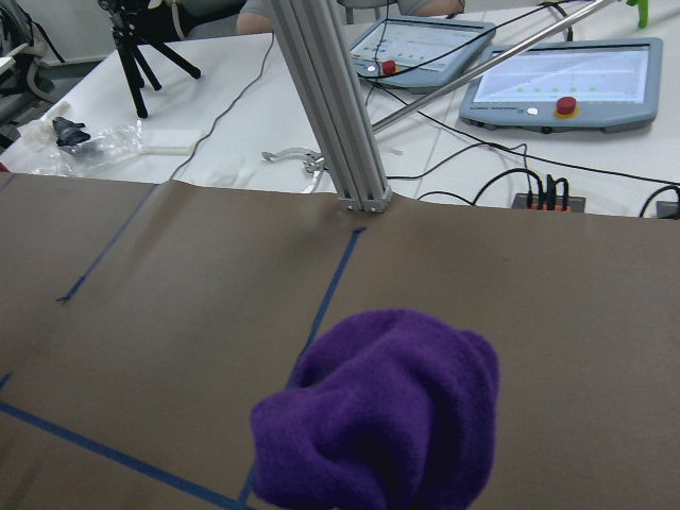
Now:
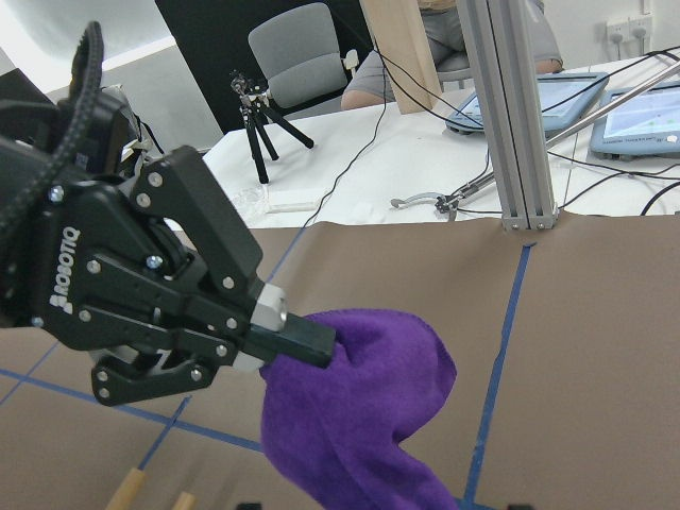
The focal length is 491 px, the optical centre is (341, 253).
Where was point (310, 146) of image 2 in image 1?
[197, 76]
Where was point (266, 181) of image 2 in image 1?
[145, 115]
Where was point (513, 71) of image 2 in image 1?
[321, 56]
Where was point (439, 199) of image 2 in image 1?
[308, 156]
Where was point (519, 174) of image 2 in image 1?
[344, 159]
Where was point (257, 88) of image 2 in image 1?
[128, 8]
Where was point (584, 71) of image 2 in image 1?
[476, 19]
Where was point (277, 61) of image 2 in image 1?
out of view
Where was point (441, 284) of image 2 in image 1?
[270, 265]
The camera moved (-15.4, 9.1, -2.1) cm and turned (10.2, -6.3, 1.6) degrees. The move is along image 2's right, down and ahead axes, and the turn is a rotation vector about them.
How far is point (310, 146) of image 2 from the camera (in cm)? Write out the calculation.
Same point in image 1: (197, 76)
Lens distortion: small
Corrected for the turn = (197, 76) rotated by (-10.2, 6.3, -1.6) degrees = (256, 176)
Parallax in x = 256 - 310 = -54 px
Pixels from centre = 256 - 341 = -85 px
Depth = (focal length * move right - pixels from centre * move ahead) / parallax = (491 * (-15.4) - (-85) * (-2.1)) / (-54) = (-7561.4 - 178.5) / (-54) = -7739.9 / (-54) = 143.3 cm
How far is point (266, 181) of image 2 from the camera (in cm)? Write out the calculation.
Same point in image 1: (145, 115)
Lens distortion: small
Corrected for the turn = (145, 115) rotated by (-10.2, 6.3, -1.6) degrees = (208, 213)
Parallax in x = 208 - 266 = -58 px
Pixels from centre = 208 - 341 = -133 px
Depth = (focal length * move right - pixels from centre * move ahead) / parallax = (491 * (-15.4) - (-133) * (-2.1)) / (-58) = (-7561.4 - 279.3) / (-58) = -7840.7 / (-58) = 135.2 cm
